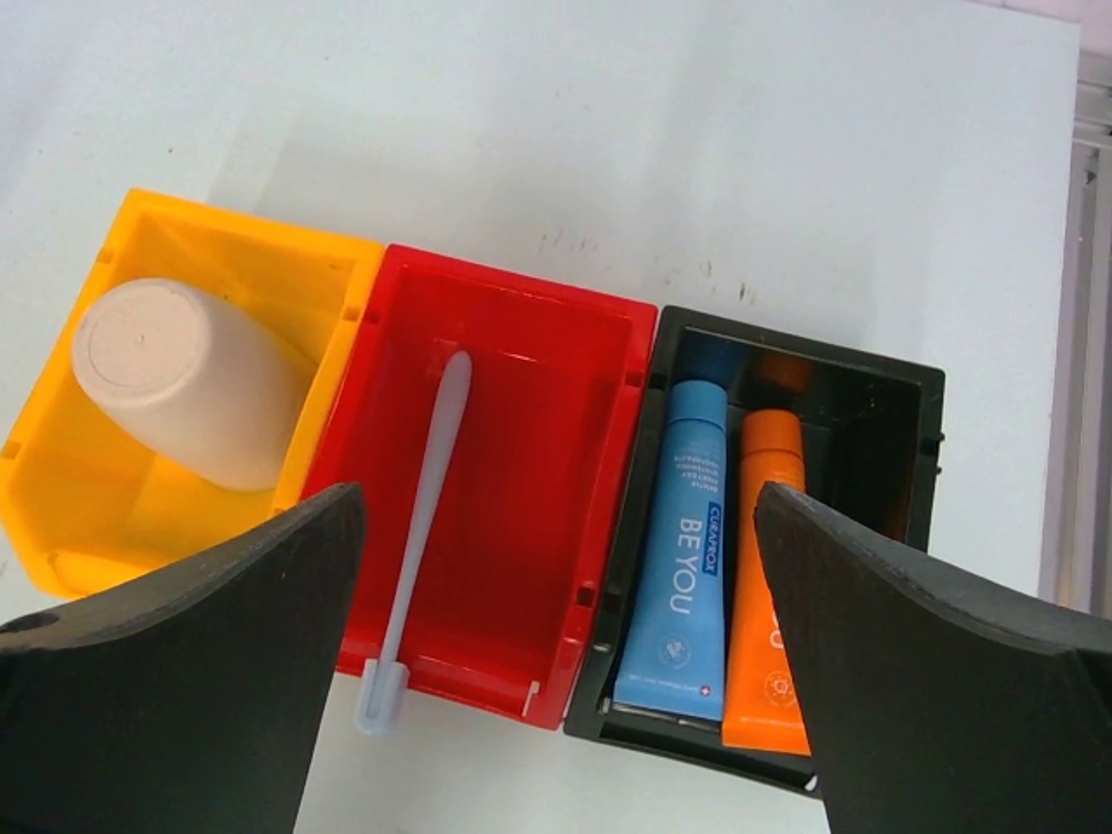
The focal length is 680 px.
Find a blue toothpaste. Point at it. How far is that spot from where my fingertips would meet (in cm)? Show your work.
Where the fingertips would meet: pixel (558, 498), depth ≈ 14.9 cm
Blue toothpaste: pixel (673, 659), depth ≈ 28.0 cm
Ahead = object depth - fingertip depth = 28.0 - 14.9 = 13.1 cm
Right of the fingertips ≈ 4.6 cm
Down from the fingertips ≈ 8.1 cm
Straight-line distance = sqrt(ahead^2 + right^2 + down^2) = sqrt(13.1^2 + 4.6^2 + 8.1^2) = 16.1 cm
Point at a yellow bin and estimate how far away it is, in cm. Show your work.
Position in the image: (98, 511)
Edge pixels: (51, 357), (313, 455)
Apparent span = sqrt((313 - 51)^2 + (455 - 357)^2) = 280 px
Physical span ≈ 12.0 cm
Depth = focal length * physical span / apparent span = 680 * 12.0 / 280 = 29.1 cm
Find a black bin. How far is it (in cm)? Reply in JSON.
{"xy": [871, 409], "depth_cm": 30.8}
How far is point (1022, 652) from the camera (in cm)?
6.4
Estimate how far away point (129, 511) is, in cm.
33.3
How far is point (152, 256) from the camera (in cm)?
30.7
